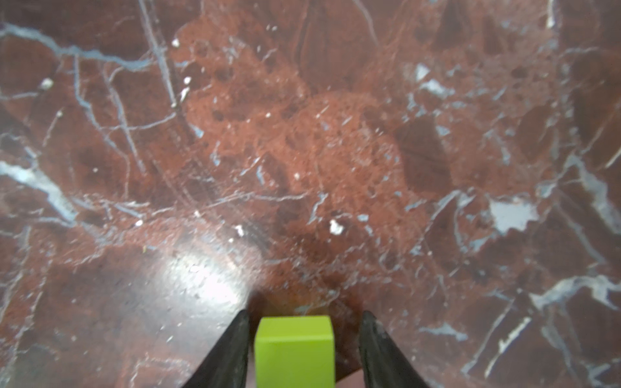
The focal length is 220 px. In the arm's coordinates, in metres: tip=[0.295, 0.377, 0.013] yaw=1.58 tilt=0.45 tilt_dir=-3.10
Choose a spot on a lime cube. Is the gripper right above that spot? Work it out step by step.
Lime cube: at (293, 352)
Spot straight below the gripper: (300, 321)
Error right in the picture ≈ -0.002 m
Error up in the picture ≈ -0.004 m
Picture right, in the arm's axes = (cos(yaw), sin(yaw)) = (cos(1.58), sin(1.58)) = (-0.009, 1.000)
Picture up, in the arm's axes = (-sin(yaw), cos(yaw)) = (-1.000, -0.009)
Move = error right × picture right + error up × picture up = -0.002 × (-0.009, 1.000) + (-0.004) × (-1.000, -0.009) = (0.004, -0.002) m
New position = tip + move = (0.295, 0.377) + (0.004, -0.002) = (0.299, 0.375) m
Length of the move = √(0.004² + (-0.002)²) = 0.004 m
Lined up (within 0.02 m)? 0.004 < 0.02, so yes
